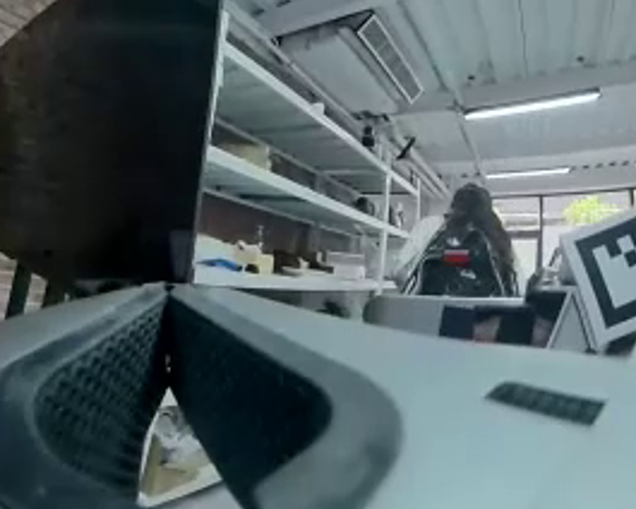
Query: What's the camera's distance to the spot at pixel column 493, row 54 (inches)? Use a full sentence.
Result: Seen from the camera, the spot at pixel column 493, row 54 lies at a depth of 114.3 in.
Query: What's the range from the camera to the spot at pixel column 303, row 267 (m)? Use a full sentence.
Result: The spot at pixel column 303, row 267 lies at roughly 2.264 m from the camera.
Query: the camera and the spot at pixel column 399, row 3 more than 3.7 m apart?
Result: no
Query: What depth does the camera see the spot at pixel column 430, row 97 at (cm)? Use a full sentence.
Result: The depth of the spot at pixel column 430, row 97 is 355.0 cm.
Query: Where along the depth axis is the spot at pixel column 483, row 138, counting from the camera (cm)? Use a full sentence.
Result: The z-distance from the camera to the spot at pixel column 483, row 138 is 473.9 cm.
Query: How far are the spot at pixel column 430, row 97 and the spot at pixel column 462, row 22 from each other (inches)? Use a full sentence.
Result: The distance separating the spot at pixel column 430, row 97 and the spot at pixel column 462, row 22 is roughly 42.4 in.
